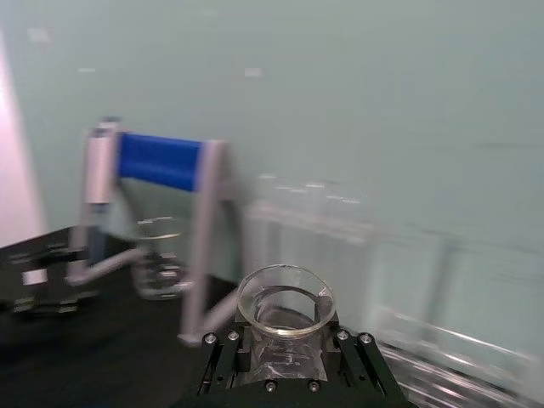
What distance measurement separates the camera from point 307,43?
1.346 ft

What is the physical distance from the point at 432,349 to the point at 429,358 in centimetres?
1.2

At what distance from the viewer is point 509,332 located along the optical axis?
374 millimetres

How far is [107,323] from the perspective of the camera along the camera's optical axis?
0.49 m

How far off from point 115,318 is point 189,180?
25.0 cm

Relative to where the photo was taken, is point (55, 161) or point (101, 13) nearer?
point (101, 13)

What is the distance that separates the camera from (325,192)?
397 mm

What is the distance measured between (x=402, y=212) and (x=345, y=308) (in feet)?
0.56

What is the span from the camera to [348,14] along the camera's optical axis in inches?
14.74

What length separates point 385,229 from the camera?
1.383 feet

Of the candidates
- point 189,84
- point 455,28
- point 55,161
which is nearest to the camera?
point 455,28

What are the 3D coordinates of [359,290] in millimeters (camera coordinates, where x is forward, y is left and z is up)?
(464, -124, -120)

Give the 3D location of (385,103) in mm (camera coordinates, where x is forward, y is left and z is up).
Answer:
(380, -132, 115)

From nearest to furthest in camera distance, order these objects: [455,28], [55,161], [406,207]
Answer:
[455,28], [406,207], [55,161]

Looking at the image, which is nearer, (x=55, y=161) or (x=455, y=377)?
(x=455, y=377)

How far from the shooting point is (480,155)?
34.2cm

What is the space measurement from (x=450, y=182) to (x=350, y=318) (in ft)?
0.78

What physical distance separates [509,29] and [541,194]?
6.22 inches

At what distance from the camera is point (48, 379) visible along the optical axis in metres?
0.40

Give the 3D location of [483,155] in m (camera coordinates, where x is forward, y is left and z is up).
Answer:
(0.340, -0.219, 0.050)

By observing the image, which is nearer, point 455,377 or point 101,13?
point 455,377

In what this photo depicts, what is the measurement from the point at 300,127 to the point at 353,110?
0.249 ft

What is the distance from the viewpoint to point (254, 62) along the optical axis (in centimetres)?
45.9
